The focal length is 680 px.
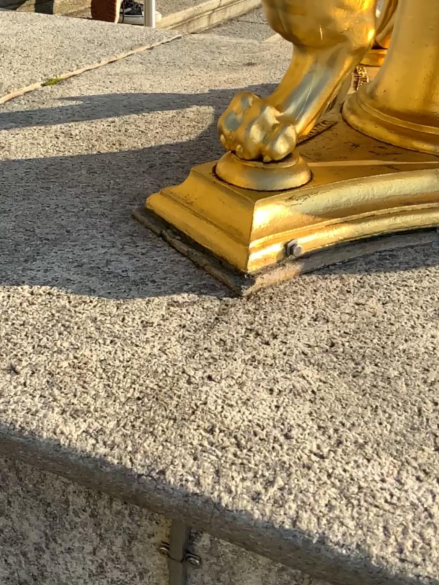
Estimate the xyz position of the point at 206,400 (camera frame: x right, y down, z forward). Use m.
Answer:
(-0.01, 0.09, 0.56)

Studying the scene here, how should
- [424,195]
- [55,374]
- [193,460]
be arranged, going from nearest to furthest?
[193,460] < [55,374] < [424,195]

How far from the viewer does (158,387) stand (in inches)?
22.6

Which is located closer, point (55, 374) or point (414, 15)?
point (55, 374)

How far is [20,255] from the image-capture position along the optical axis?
2.42 ft

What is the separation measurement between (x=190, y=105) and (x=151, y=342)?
69 cm

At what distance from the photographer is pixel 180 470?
496mm

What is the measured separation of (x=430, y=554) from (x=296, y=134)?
0.47m

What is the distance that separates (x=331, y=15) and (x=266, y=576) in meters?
0.57

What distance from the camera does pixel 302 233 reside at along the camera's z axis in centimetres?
74

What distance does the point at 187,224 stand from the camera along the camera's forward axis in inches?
29.8

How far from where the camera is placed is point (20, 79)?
1277 mm

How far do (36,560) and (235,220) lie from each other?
19.6 inches

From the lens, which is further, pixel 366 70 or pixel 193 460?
pixel 366 70

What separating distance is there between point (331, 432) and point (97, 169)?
560 millimetres

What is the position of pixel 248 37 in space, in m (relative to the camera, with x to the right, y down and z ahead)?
(0.07, -0.62, 1.69)

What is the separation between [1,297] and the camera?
669 millimetres

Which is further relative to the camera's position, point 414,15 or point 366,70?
point 366,70

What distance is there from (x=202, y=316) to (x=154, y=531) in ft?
0.79

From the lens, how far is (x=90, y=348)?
0.61 m

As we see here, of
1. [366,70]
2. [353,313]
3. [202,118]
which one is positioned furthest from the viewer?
[202,118]

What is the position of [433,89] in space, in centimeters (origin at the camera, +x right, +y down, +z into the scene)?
(27, -25, 87)

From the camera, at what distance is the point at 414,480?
0.49 m
